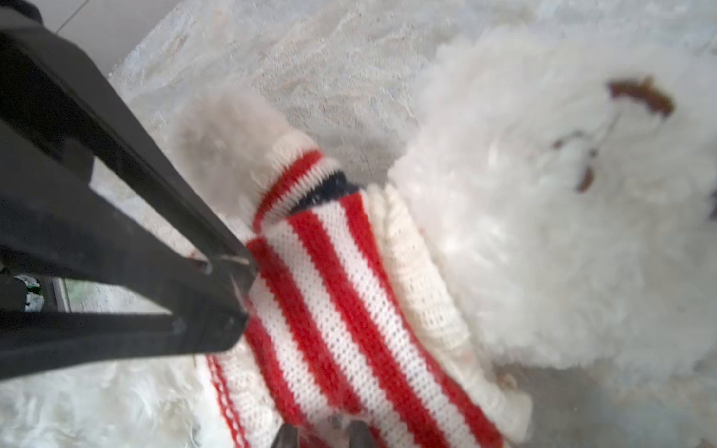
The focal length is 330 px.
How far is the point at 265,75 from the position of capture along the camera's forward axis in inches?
11.96

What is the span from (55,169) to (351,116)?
8.46 inches

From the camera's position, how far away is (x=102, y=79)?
0.277 feet

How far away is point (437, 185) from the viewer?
0.108 m

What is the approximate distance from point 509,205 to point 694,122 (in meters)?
0.037

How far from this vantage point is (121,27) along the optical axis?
43.9 cm

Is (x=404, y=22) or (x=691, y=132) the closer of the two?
(x=691, y=132)

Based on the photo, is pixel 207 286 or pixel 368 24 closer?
pixel 207 286

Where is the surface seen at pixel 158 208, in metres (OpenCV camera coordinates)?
(-0.055, -0.004, 0.084)

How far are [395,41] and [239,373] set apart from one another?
0.840 feet

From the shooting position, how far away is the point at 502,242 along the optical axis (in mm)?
93

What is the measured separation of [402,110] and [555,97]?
16.2cm

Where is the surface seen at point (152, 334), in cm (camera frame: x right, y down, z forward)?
(-4.9, 2.5, 7.1)

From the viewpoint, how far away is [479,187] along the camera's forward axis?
9.6 cm

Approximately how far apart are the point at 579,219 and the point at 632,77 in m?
0.031

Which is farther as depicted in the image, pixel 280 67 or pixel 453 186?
pixel 280 67

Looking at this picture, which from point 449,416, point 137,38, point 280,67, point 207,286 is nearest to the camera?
point 207,286

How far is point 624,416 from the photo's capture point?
0.144 m

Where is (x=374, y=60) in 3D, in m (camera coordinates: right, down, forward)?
(0.010, -0.117, 0.271)

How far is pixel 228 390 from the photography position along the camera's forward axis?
0.096 m

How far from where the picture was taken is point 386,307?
0.102 m

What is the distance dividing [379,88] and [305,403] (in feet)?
0.719

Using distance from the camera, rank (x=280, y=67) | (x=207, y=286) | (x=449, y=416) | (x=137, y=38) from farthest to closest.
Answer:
(x=137, y=38)
(x=280, y=67)
(x=449, y=416)
(x=207, y=286)
